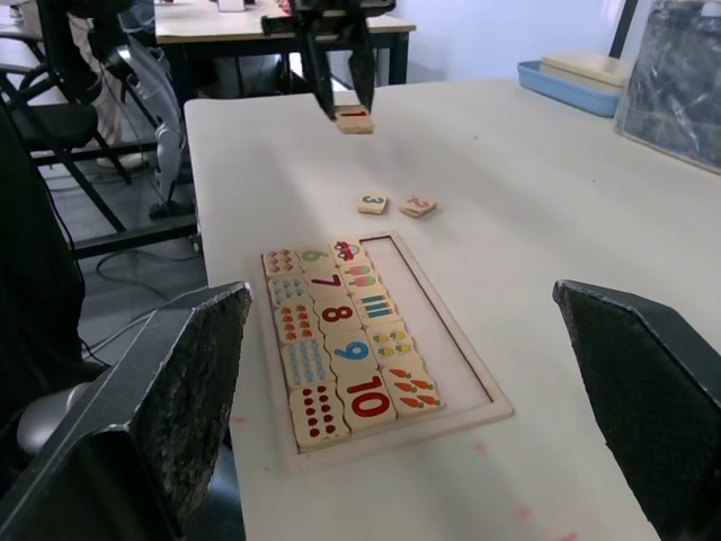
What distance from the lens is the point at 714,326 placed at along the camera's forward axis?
0.298 metres

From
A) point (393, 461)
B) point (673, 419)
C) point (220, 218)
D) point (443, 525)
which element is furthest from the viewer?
point (220, 218)

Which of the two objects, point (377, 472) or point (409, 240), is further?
point (409, 240)

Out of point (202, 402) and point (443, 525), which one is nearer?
point (202, 402)

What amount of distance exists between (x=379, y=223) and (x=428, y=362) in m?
0.168

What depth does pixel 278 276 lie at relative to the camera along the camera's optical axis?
1.108 feet

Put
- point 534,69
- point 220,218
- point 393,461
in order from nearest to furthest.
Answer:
point 393,461 → point 220,218 → point 534,69

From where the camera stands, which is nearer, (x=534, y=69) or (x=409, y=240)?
(x=409, y=240)

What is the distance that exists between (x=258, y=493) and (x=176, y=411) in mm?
170

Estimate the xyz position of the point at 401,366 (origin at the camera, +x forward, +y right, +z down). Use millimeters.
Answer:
(266, 26, 61)

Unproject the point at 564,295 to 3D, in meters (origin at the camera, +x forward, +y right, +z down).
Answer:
(0.095, 0.045, 0.006)

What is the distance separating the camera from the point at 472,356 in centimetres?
27.6

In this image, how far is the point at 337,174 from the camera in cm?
49.2

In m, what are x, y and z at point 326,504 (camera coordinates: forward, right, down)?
(0.205, -0.016, 0.112)

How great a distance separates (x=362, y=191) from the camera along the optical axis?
1.509 ft

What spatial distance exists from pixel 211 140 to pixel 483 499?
1.723 feet

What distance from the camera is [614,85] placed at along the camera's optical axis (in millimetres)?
651

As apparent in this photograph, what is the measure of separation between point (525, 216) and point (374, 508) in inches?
12.09

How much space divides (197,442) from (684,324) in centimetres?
8.1

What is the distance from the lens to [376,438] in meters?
0.230

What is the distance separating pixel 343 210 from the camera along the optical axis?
0.427m

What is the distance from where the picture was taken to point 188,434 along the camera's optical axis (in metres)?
0.068

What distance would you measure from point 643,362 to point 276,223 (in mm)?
362
